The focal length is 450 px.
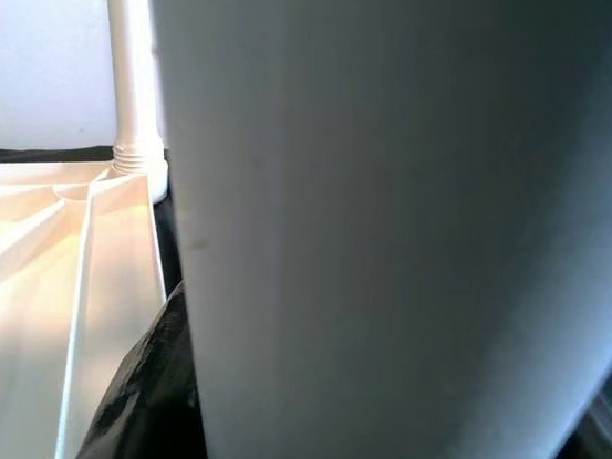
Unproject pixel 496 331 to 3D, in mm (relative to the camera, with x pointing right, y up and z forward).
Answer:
(22, -12, 53)

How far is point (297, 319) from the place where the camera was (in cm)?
5.4

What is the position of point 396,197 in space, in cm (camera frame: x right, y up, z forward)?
(0.9, 0.3, 4.7)

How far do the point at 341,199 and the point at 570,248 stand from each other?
0.025m

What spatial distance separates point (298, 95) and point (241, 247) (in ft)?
0.059

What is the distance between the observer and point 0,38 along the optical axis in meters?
0.456

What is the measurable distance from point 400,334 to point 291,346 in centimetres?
1.3

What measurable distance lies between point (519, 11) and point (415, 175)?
1.7 cm

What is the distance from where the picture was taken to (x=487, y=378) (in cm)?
5.7

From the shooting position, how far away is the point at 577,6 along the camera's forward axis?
39mm

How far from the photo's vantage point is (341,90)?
44mm

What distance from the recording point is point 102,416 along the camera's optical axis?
59 mm

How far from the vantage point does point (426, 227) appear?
0.157 feet

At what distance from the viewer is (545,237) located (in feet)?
0.158

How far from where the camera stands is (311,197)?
1.88 inches

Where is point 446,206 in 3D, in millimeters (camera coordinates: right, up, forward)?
(15, 2, 47)

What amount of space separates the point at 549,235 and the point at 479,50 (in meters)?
0.021
